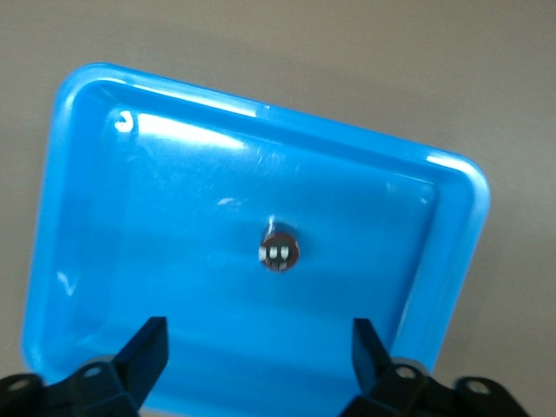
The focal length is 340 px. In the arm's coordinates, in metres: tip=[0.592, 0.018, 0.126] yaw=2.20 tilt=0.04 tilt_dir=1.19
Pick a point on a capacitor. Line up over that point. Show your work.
Capacitor: pixel (280, 252)
Going straight down, the gripper lands at: (266, 267)
Gap right in the image ≈ 0.011 m
Gap up in the image ≈ 0.023 m
Image right, in the arm's axes = (cos(yaw), sin(yaw)) = (cos(2.20), sin(2.20)) = (-0.589, 0.808)
Image up, in the arm's axes = (-sin(yaw), cos(yaw)) = (-0.808, -0.589)
Move = gap right × image right + gap up × image up = 0.011 × (-0.589, 0.808) + 0.023 × (-0.808, -0.589) = (-0.025, -0.005) m
New position = tip + move = (0.592, 0.018) + (-0.025, -0.005) = (0.567, 0.013) m
Length of the move = √((-0.025)² + (-0.005)²) = 0.025 m
Lined up before moving (within 0.02 m)? 0.025 ≥ 0.02, so no
